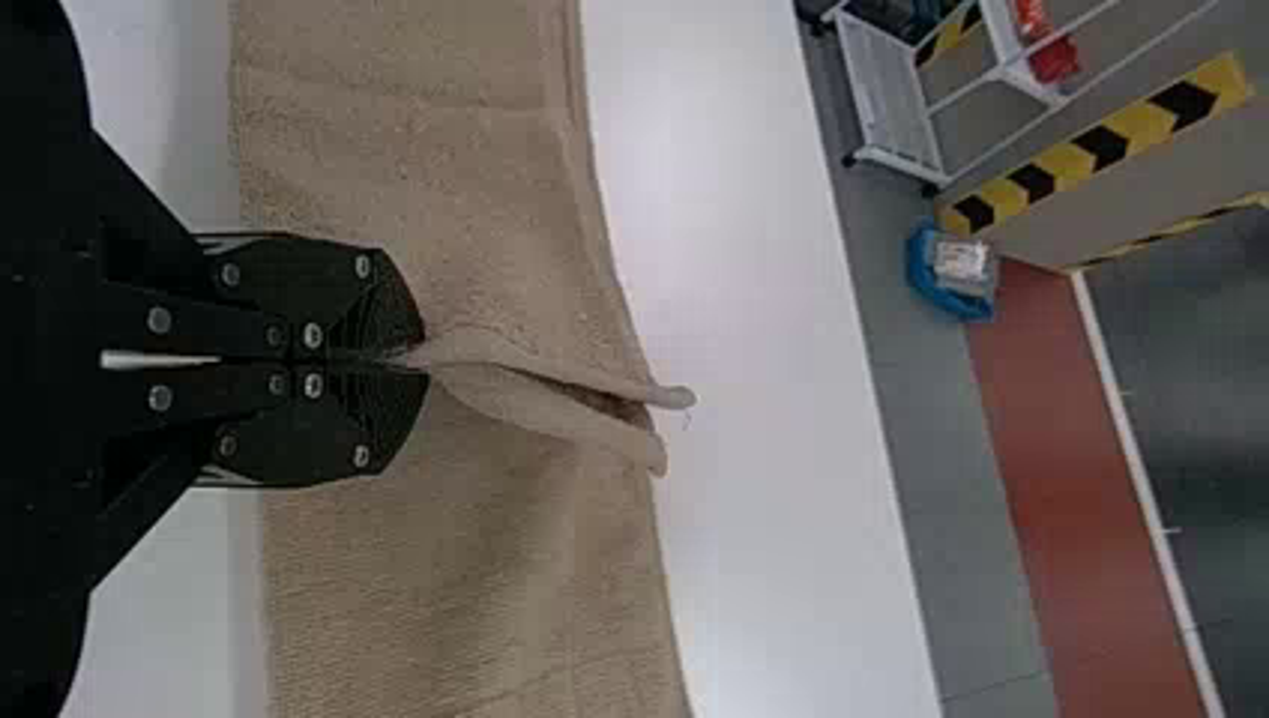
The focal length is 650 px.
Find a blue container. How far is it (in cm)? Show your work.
Position in the image: (926, 282)
Edge pixels: (908, 254), (991, 290)
Apparent span = sqrt((991 - 908)**2 + (290 - 254)**2) = 90 px
True span ~ 26.4 cm
Distance = focal length * true span / apparent span = 650 * 26.4 / 90 = 190.7 cm
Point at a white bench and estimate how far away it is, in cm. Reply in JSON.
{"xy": [749, 372], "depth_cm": 39.6}
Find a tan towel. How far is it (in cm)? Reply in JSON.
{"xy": [405, 596], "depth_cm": 24.8}
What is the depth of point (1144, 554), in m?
2.178
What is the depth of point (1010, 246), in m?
2.243
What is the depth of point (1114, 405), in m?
2.415
